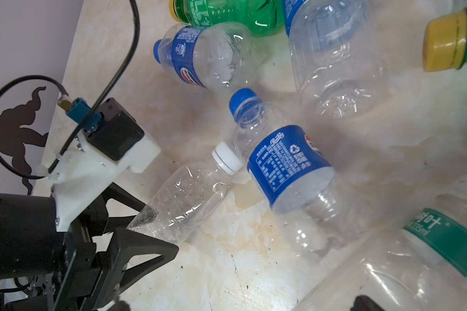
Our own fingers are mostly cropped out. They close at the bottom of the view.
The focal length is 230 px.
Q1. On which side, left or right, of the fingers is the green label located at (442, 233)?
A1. right

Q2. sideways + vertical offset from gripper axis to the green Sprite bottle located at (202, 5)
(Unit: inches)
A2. 1.5 in to the left, 5.2 in up

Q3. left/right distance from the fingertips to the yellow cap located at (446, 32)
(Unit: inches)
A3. 4.9 in to the right

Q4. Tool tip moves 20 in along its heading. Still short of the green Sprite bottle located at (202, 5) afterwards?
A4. nope

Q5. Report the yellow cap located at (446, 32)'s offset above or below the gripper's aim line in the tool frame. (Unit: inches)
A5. 3.9 in up

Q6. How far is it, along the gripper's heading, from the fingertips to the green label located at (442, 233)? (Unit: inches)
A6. about 1.5 in

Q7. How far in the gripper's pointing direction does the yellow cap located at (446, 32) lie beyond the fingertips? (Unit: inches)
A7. about 3.8 in

